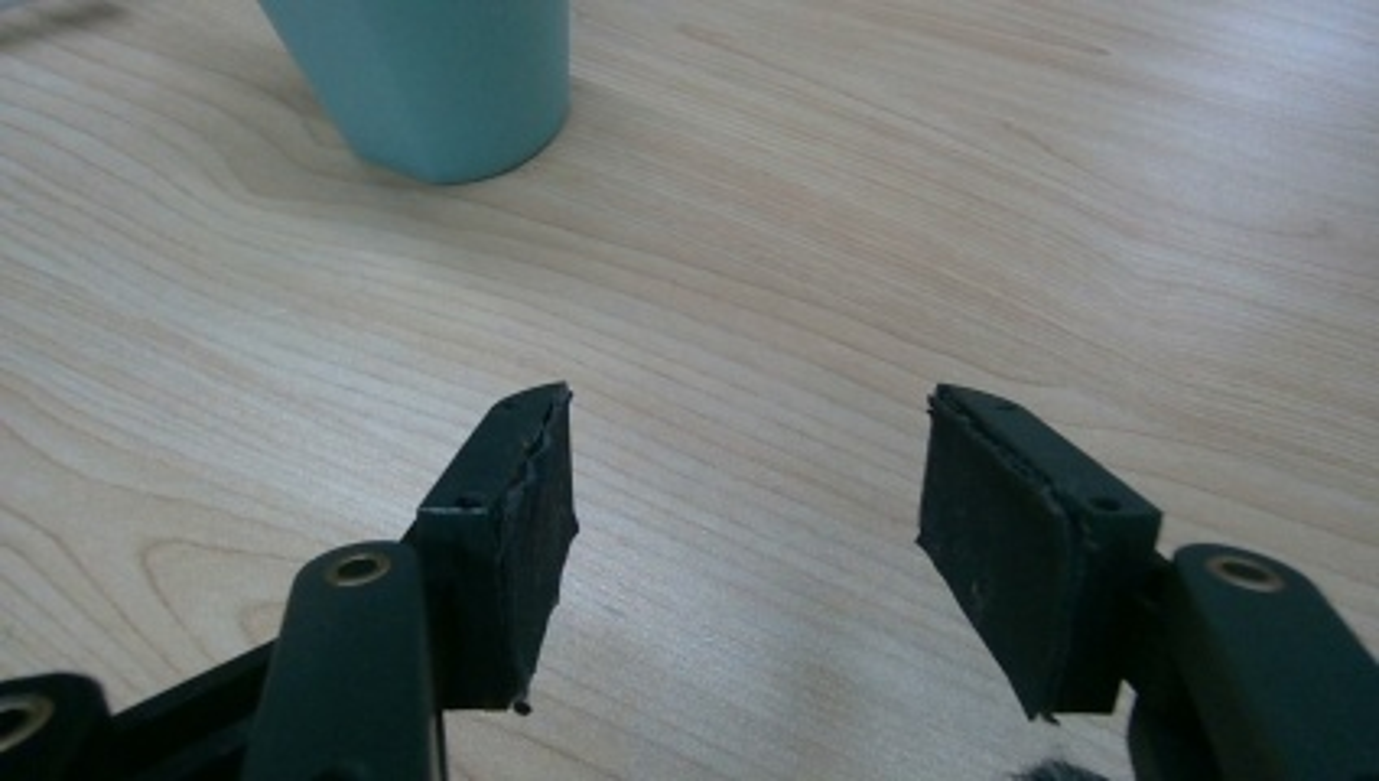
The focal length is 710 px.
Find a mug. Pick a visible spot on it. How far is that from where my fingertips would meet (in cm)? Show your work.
Where the fingertips would meet: pixel (744, 431), depth ≈ 11.2 cm
Mug: pixel (434, 82), depth ≈ 17.6 cm
Forward = object depth - fingertip depth = 17.6 - 11.2 = 6.4 cm
Right of the fingertips ≈ -7.2 cm
Down from the fingertips ≈ -8.3 cm
Straight-line distance = sqrt(forward^2 + right^2 + down^2) = sqrt(6.4^2 + (-7.2)^2 + (-8.3)^2) = 12.7 cm
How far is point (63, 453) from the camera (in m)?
0.156
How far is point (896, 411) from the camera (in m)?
0.168
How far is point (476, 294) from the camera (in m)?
0.183
